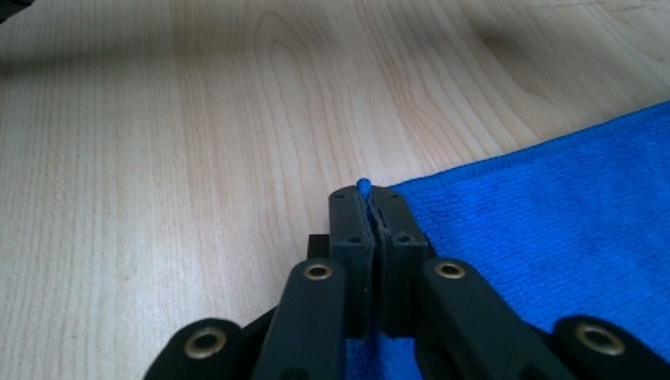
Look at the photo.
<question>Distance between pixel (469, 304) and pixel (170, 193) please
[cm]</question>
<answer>10.6 cm.</answer>
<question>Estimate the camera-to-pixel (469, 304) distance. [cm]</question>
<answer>6.0 cm.</answer>
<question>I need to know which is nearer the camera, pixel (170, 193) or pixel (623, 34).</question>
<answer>Pixel (170, 193).</answer>
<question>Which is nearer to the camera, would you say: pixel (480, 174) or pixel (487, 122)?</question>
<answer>Pixel (480, 174).</answer>
